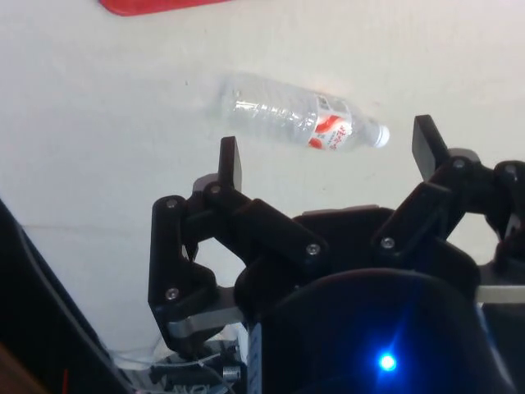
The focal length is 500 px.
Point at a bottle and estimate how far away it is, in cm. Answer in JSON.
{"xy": [263, 107], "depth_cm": 58.2}
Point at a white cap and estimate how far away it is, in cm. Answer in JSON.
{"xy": [383, 137], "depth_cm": 66.5}
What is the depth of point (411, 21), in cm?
60.0
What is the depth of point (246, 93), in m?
0.58
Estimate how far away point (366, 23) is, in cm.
59.3
